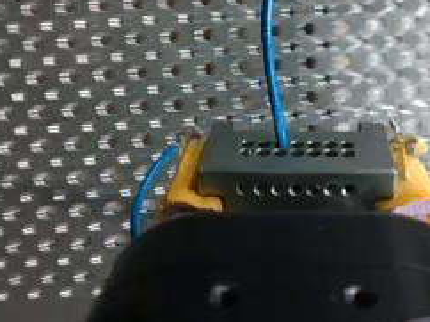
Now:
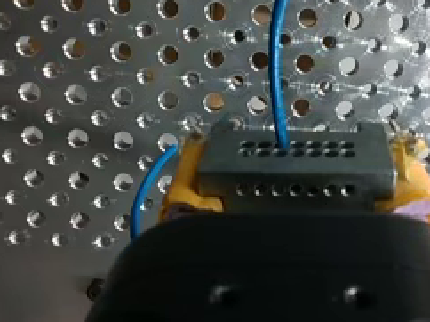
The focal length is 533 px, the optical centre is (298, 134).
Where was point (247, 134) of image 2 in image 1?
on the gripper
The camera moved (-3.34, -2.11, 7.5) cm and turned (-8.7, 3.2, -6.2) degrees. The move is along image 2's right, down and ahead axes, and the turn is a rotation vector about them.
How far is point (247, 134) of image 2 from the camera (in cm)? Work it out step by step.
Same point in image 1: it moves with the camera, so can't triangulate
Depth by eye ≈ 13.0 cm
